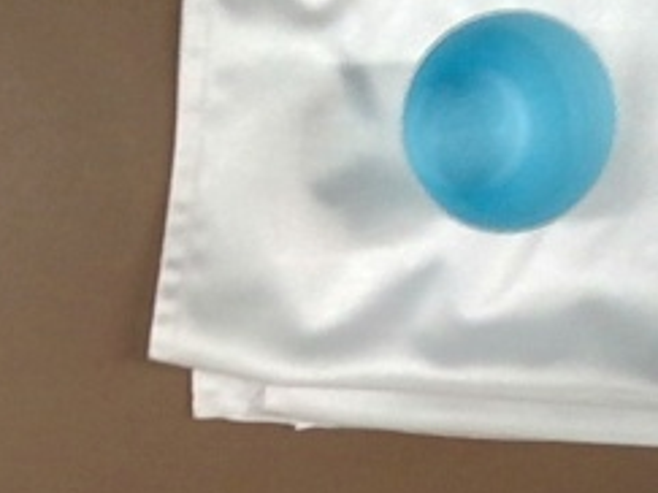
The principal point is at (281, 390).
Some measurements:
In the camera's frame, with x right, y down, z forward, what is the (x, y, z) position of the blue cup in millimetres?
(79, -98, 363)

